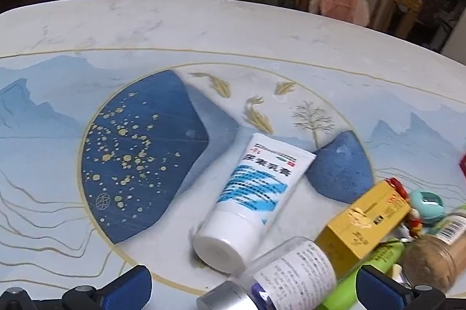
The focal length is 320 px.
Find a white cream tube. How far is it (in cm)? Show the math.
Pixel: (270, 167)
Opposite edges: (225, 187), (274, 217)
Size in the image = √((274 - 225)² + (217 - 187)²) = 57 px
Physical size ≈ 3.7 cm
Distance = focal length × physical size / size in the image = 320 × 3.7 / 57 = 20.8 cm
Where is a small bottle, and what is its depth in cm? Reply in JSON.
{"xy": [284, 283], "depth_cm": 15.3}
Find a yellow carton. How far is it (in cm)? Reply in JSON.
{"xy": [353, 234], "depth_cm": 19.2}
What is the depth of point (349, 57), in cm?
40.9
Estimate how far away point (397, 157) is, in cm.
29.7
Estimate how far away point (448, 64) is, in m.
0.53
